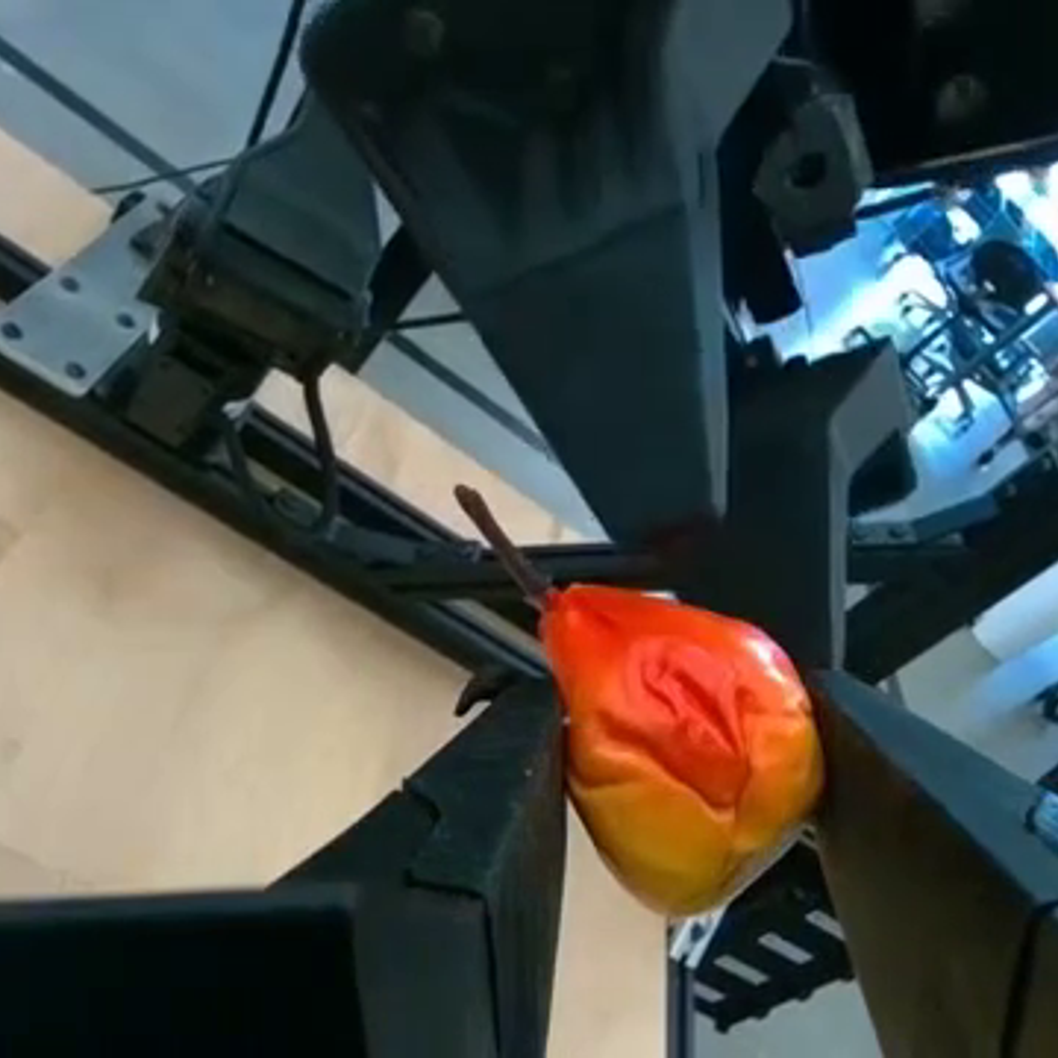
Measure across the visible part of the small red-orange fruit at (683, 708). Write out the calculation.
True size ≈ 3.1 cm
Edge pixels: (663, 595), (719, 905)
Apparent size = √((719 - 663)² + (905 - 595)²) = 315 px
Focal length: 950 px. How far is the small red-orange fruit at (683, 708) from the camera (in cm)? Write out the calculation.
Depth = focal length × true size / apparent size = 950 × 3.1 / 315 = 9.3 cm
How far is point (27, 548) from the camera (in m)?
0.401
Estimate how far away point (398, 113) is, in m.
0.122
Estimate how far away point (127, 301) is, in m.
0.494
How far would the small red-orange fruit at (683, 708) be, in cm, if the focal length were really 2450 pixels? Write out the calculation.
Depth = focal length × true size / apparent size = 2450 × 3.1 / 315 = 24.1 cm
